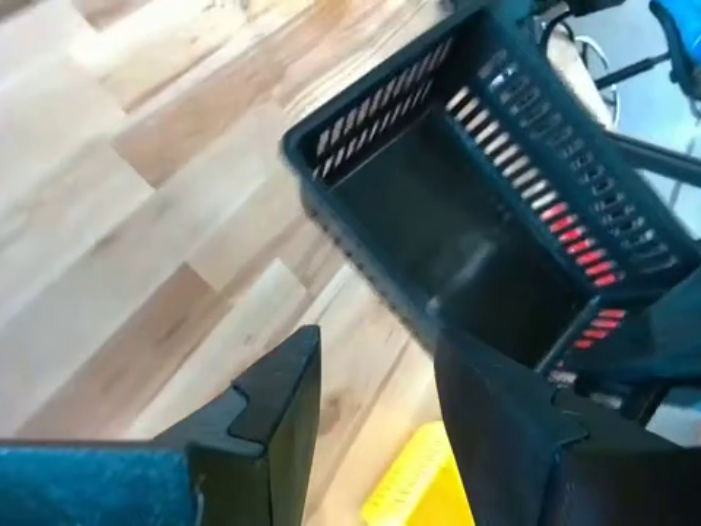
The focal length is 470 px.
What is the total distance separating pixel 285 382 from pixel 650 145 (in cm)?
57.1

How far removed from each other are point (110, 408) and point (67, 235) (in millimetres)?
101

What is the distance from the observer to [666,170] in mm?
509

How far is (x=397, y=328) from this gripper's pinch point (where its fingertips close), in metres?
0.294

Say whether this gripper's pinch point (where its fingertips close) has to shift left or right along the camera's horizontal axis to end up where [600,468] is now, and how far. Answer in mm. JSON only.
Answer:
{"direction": "right", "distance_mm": 19}

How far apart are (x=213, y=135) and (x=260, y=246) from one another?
0.082m

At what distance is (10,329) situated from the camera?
24.3 centimetres

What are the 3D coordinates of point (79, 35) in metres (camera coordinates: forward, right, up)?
(0.280, -0.163, 0.136)

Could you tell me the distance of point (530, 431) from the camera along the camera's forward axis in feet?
0.213

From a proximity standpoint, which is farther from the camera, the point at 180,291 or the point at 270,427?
the point at 180,291

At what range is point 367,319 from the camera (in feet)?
1.254

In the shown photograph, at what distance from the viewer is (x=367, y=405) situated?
1.219 feet

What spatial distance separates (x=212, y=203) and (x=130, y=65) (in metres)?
0.099

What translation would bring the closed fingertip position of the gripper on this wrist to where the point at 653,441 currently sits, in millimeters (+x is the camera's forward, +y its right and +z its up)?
(-50, 30, -2)

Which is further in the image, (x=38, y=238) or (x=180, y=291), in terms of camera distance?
(x=180, y=291)

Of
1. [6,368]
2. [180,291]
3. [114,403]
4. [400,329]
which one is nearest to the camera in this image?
[6,368]

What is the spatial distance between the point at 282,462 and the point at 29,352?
0.244 m

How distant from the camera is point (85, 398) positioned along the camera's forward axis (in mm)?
259

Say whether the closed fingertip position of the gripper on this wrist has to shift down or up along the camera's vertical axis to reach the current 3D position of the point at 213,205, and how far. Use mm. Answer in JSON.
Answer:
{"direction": "up", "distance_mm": 59}

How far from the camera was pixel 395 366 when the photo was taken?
394 millimetres

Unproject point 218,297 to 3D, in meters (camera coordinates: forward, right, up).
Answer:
(0.312, -0.088, -0.023)

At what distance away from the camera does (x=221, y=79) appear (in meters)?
0.332

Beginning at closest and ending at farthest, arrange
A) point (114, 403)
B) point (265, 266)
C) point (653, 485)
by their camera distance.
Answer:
1. point (653, 485)
2. point (114, 403)
3. point (265, 266)

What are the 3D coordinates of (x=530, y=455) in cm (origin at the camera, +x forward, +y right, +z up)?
(6.5, 2.5, -2.7)

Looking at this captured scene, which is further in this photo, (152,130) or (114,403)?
(152,130)

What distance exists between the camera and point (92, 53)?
283mm

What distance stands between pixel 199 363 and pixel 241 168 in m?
0.136
